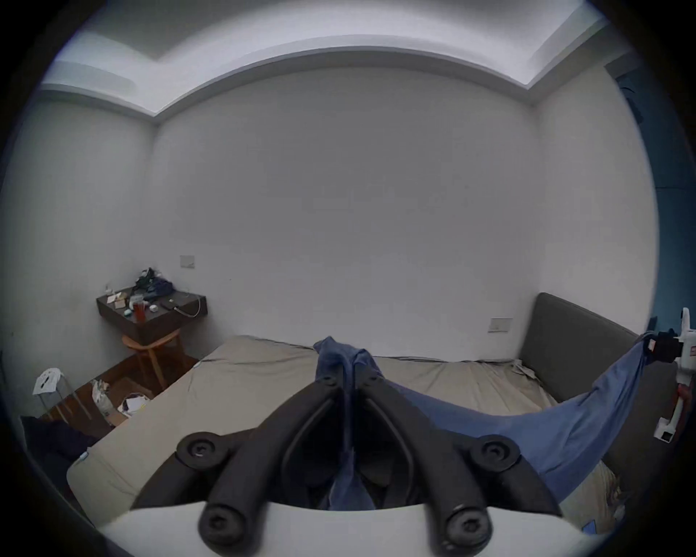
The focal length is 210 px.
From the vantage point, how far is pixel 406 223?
102.3 centimetres

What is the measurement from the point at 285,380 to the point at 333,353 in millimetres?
952

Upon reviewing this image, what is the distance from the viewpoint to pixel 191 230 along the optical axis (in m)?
1.18

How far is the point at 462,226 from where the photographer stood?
0.99 metres

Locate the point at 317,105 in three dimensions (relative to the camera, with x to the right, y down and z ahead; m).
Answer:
(-0.186, -1.030, 0.930)

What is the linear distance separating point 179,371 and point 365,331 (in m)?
1.44

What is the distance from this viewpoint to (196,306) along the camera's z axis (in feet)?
3.77

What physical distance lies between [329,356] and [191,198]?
5.371ft

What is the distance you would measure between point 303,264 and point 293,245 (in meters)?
0.12

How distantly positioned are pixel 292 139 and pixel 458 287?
4.175ft

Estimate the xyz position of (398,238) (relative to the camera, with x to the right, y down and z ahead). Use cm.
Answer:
(26.2, -21.2, 104.4)

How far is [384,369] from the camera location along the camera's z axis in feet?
3.47

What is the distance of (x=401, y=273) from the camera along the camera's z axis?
1.08 metres

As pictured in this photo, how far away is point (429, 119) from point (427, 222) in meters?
0.62

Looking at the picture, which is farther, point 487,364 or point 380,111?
point 487,364

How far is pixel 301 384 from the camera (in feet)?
2.91

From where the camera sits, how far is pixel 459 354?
113.2 centimetres

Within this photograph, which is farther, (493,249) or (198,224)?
(198,224)

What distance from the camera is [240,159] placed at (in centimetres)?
104.4

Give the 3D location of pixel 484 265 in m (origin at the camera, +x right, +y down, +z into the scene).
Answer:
(0.771, -0.078, 1.010)
